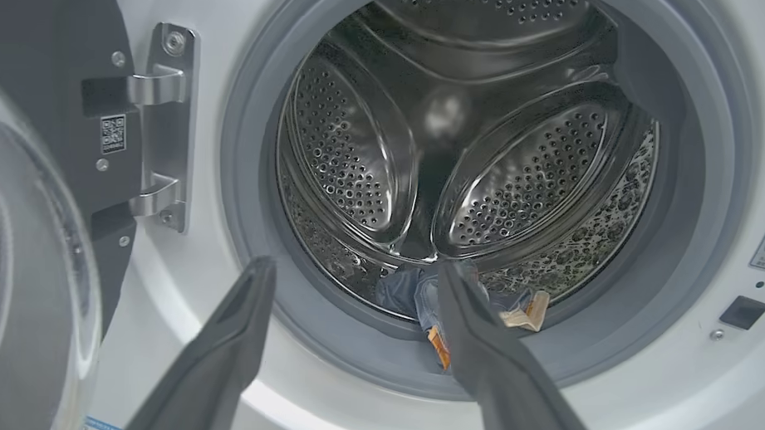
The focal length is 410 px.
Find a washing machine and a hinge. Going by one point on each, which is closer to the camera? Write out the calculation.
Washing machine: at (580, 113), depth ≈ 52.4 cm
Hinge: at (162, 90), depth ≈ 24.5 cm
Compare the depths: 24.5 < 52.4
Answer: hinge
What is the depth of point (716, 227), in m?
0.240
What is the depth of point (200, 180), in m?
0.293
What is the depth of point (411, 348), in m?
0.380
